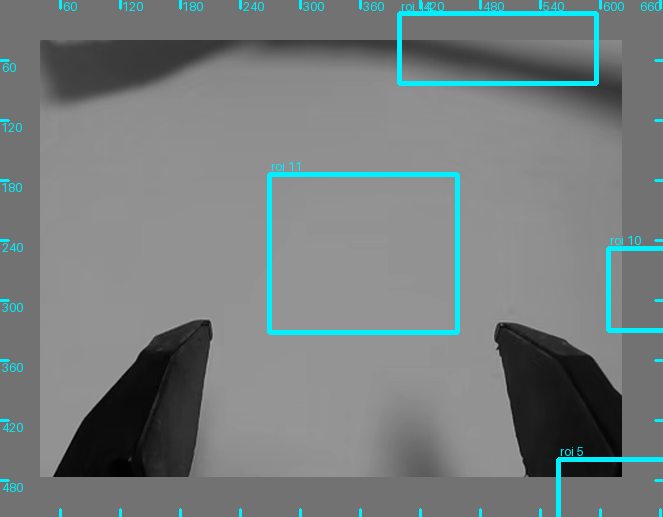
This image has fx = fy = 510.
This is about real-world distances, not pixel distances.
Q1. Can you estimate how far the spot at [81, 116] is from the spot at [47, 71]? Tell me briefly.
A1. approx 3.0 inches

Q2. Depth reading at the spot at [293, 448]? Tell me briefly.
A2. The spot at [293, 448] sits about 6.9 inches away.

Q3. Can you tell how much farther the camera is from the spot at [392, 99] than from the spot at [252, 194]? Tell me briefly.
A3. Estimated 3.1 inches.

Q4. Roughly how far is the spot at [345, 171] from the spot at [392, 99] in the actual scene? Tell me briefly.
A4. Close to 3.5 inches.

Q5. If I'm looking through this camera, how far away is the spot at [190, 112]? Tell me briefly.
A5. Looks like 13.1 inches.

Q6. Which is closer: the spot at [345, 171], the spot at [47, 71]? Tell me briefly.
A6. The spot at [345, 171].

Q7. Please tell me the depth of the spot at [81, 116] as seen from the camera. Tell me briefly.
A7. Estimated at 12.9 inches.

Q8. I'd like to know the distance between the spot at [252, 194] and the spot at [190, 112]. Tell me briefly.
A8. roughly 3.9 inches

